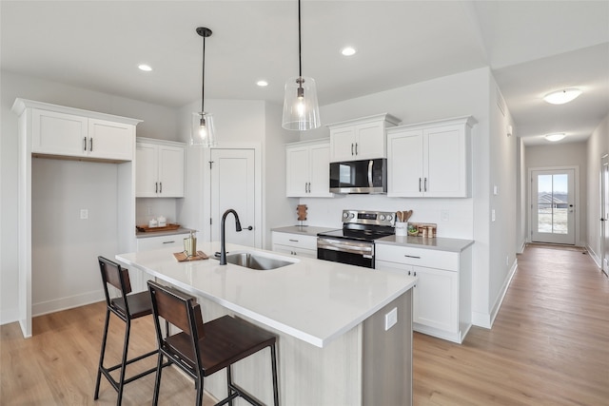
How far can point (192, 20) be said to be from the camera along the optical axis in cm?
246

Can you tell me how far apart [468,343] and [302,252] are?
6.65 feet

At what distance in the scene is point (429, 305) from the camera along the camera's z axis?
9.90ft

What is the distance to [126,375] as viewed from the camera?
2.45 m

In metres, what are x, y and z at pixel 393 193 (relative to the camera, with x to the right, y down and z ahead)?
(1.00, -0.11, 3.60)

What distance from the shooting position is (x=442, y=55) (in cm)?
301

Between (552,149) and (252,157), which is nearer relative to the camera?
(252,157)

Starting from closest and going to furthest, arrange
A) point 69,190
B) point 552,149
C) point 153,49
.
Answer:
1. point 153,49
2. point 69,190
3. point 552,149

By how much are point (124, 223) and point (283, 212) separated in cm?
208

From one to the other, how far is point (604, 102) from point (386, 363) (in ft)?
17.0

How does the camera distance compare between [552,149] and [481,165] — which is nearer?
[481,165]

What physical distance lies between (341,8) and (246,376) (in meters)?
2.55

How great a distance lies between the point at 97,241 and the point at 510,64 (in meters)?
5.10

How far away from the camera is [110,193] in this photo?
4191 millimetres

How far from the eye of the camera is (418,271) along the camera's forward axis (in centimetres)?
306

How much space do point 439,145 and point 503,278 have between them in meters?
2.35

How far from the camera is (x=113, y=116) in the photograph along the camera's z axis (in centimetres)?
367

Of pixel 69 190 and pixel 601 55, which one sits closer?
pixel 601 55

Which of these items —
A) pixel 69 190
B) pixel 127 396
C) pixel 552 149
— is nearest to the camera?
pixel 127 396

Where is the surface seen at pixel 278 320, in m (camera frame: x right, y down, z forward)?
(-0.10, 0.47, 1.28)

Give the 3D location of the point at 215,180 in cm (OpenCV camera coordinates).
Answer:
(-122, -31, 437)

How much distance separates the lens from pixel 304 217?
481 centimetres

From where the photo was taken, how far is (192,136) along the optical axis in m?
2.62
